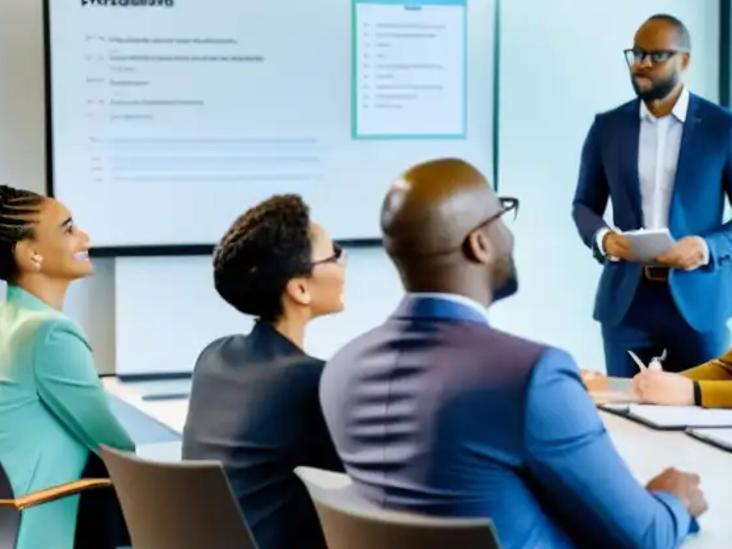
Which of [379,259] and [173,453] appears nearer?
[173,453]

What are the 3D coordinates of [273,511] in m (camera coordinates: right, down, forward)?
(-0.17, 0.44, 3.37)

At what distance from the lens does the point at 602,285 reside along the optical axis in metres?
5.75

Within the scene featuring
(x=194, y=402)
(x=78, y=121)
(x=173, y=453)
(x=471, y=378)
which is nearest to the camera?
(x=471, y=378)

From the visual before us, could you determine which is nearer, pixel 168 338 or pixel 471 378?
pixel 471 378

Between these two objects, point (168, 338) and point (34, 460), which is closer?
point (34, 460)

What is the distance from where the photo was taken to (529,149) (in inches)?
316

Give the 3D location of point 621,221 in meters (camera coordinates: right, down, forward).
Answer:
(0.85, -0.18, 5.93)

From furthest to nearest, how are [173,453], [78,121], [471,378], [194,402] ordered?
[78,121]
[173,453]
[194,402]
[471,378]

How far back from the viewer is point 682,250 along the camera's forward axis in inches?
210

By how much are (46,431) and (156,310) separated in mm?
3598

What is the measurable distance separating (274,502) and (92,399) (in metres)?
0.79

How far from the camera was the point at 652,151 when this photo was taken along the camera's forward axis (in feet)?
19.3

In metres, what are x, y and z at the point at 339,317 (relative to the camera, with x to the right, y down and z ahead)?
(-0.12, 0.19, 7.93)

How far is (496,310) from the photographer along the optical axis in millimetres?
7996

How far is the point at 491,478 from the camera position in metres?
2.67

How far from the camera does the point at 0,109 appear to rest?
752 cm

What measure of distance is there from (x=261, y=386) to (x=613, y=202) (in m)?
2.79

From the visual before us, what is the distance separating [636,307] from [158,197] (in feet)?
8.54

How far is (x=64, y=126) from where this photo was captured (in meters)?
7.40

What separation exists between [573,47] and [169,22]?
184 centimetres

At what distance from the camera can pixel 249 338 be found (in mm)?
3469

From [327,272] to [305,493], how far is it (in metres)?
0.45
